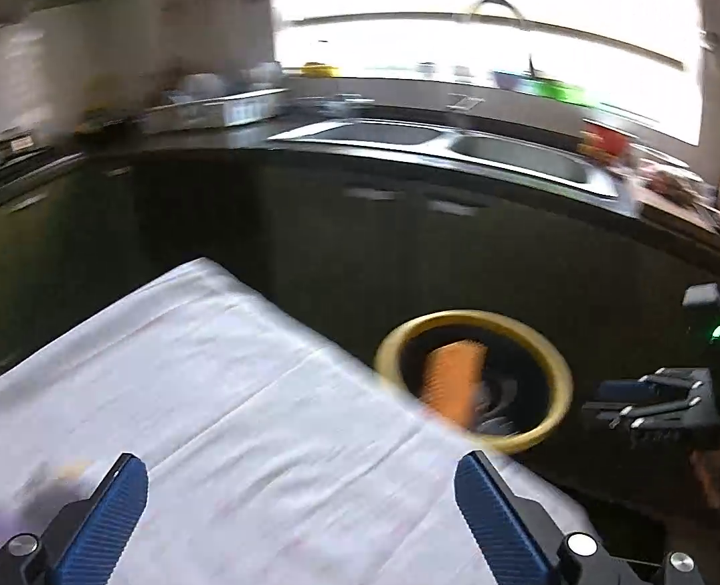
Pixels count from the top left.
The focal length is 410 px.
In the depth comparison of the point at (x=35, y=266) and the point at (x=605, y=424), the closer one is the point at (x=605, y=424).
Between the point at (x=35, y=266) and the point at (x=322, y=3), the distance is 145.6 cm.
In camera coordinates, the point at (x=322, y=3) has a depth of 125.8 cm.
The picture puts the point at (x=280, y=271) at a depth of 111.8 cm.
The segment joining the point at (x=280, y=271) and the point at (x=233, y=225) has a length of 19.1 cm.
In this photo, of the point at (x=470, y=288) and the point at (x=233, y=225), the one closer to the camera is the point at (x=470, y=288).
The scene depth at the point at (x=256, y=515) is 26.3 cm.
